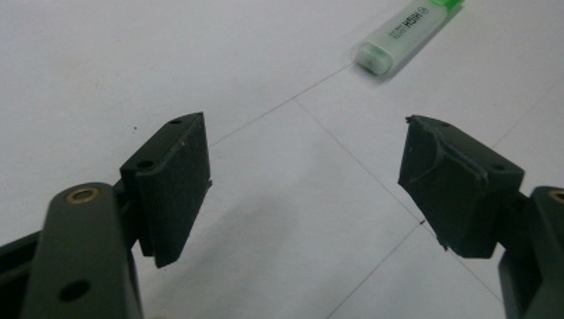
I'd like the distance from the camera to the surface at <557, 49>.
8 inches
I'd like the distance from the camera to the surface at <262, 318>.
5 inches
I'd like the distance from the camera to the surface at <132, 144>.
6 inches
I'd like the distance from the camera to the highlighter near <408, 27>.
7 inches
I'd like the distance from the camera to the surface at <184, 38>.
7 inches
